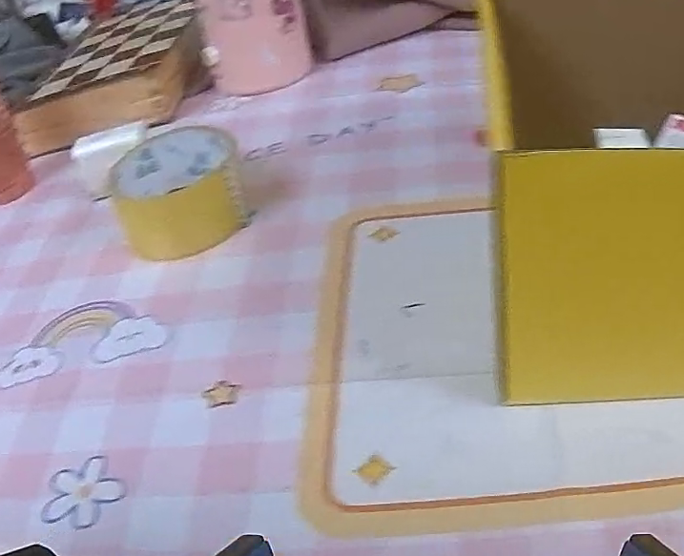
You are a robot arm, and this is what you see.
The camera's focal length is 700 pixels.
Which has more distance from the camera: the small white block @ (105, 154) or the wooden chessboard box @ (119, 68)? the wooden chessboard box
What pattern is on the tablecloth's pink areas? pink and white checks
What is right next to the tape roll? a small white object
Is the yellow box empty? no, there are white items inside
